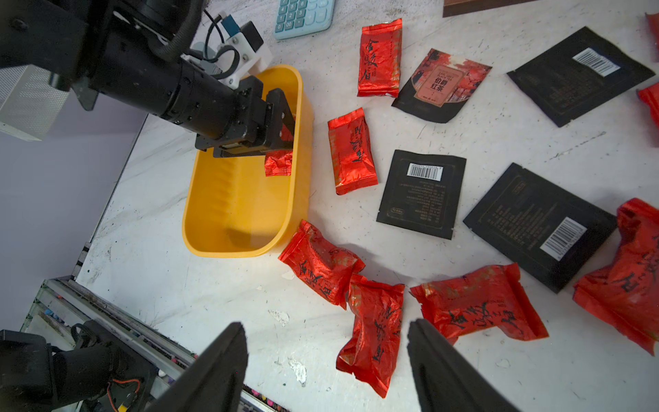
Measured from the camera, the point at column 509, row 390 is 19 cm away.
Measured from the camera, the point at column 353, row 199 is 29 cm away.
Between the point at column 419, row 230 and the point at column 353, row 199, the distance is 9 cm.
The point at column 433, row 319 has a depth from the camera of 20 cm.
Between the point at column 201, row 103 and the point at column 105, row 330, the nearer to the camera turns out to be the point at column 201, row 103.
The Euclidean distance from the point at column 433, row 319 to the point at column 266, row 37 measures 52 cm.
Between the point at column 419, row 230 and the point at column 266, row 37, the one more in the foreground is the point at column 419, row 230.
